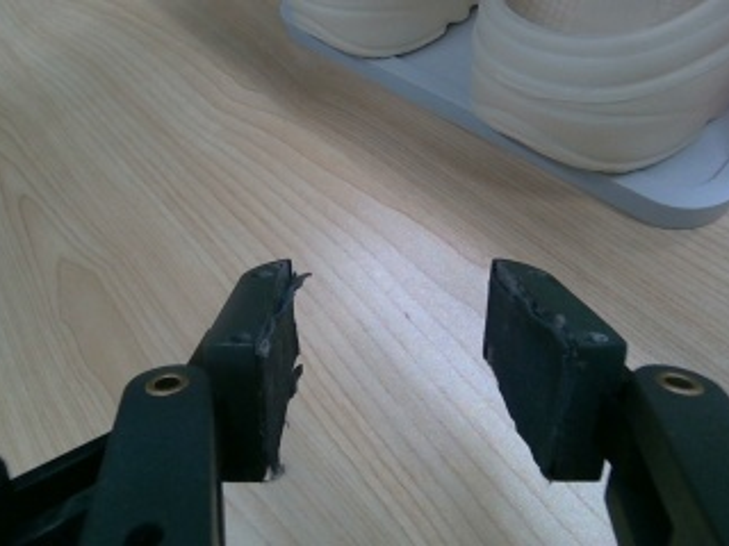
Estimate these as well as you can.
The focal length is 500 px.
1. The beige shoes at (623, 78) — depth? Roughly is fine.
Looks like 15 cm.
2. The spot at (474, 92) — depth? Roughly is fine.
Looks like 19 cm.
3. The spot at (336, 67) — depth? Roughly is fine.
Looks like 26 cm.
